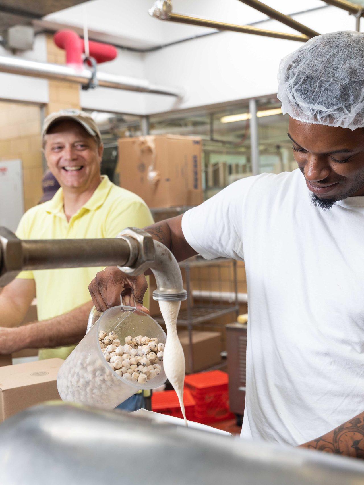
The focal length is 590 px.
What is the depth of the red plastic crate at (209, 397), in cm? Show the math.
Opposite edges: (205, 372), (211, 423)
Actual span ≈ 30.9 cm
Span in pixels = √((211 − 205)² + (423 − 372)²) = 51 px
Depth = focal length × actual span / span in pixels = 590 × 30.9 / 51 = 357.5 cm
